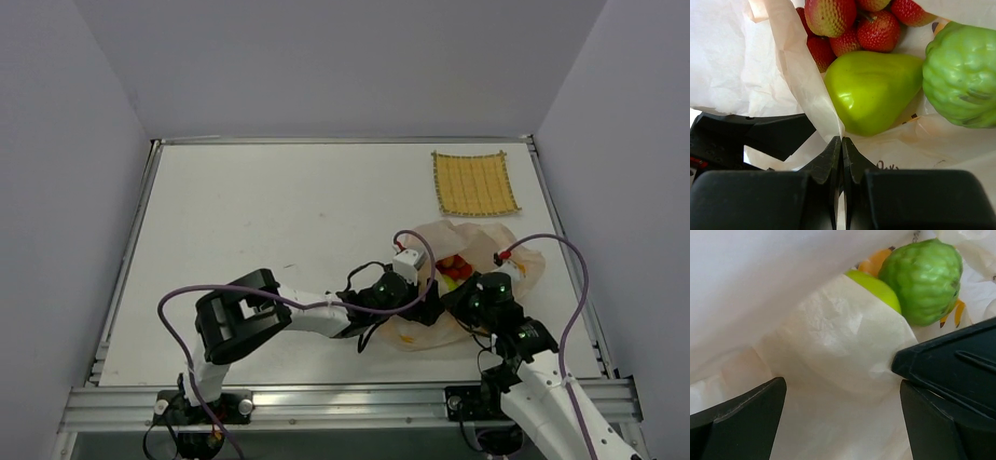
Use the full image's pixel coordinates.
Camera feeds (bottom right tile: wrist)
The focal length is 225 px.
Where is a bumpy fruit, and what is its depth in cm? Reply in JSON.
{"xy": [921, 279], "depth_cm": 17.9}
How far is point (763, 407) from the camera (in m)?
0.115
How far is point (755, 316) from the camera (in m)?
0.165
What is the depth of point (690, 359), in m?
0.143
